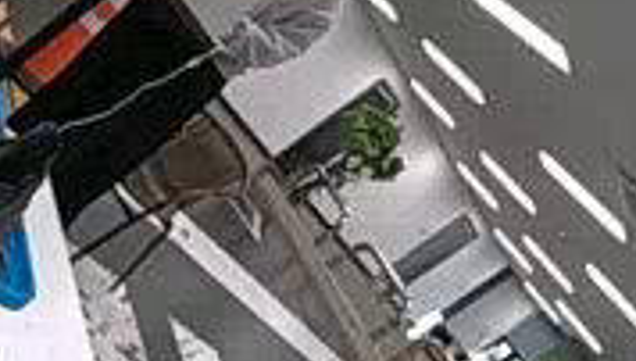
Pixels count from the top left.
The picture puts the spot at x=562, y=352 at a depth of 844 centimeters.
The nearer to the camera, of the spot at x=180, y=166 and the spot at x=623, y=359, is the spot at x=180, y=166.
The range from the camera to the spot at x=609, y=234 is 730 centimeters.
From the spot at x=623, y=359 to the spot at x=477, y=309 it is 153 centimeters.
